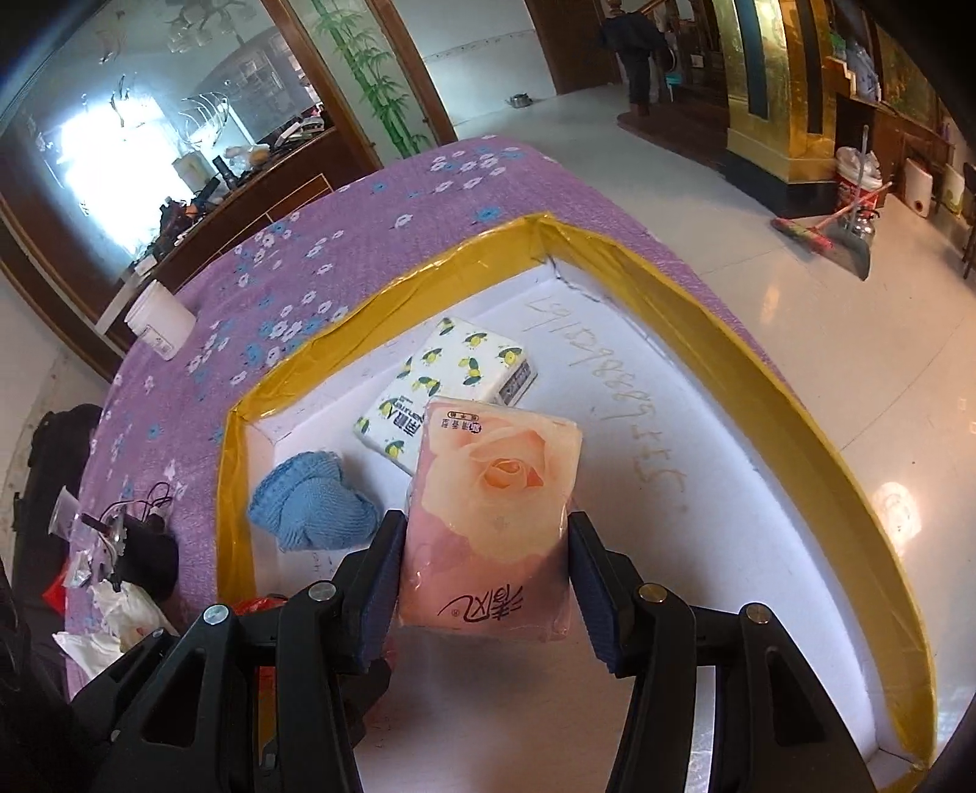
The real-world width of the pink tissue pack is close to 5 centimeters.
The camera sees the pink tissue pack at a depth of 10 centimeters.
